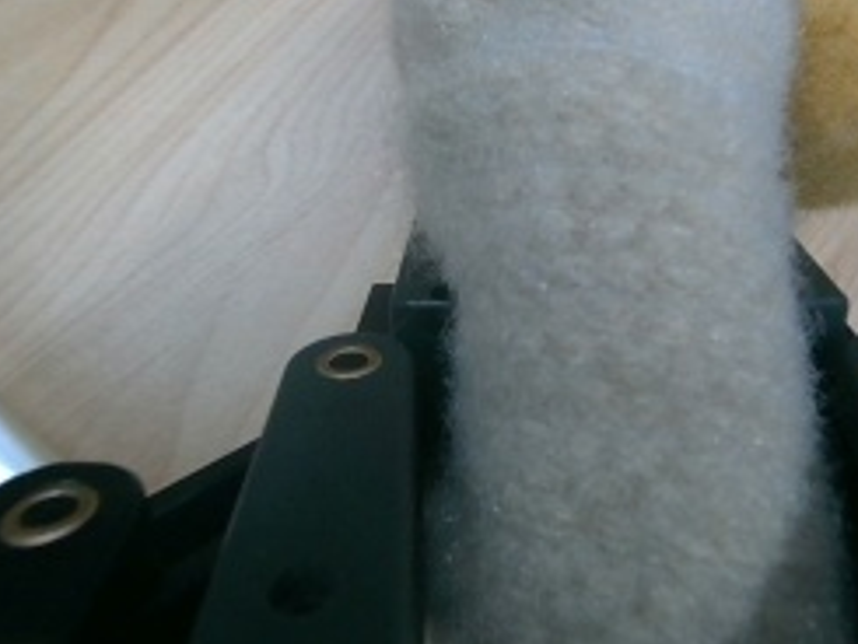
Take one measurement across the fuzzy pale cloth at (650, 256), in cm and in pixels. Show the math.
Real size ≈ 3.5 cm
Edges: (441, 262), (788, 253)
Size in the image = sqrt((788 - 441)^2 + (262 - 253)^2) = 347 px
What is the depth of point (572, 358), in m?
0.068
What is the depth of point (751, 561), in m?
0.064
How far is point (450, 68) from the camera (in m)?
0.079
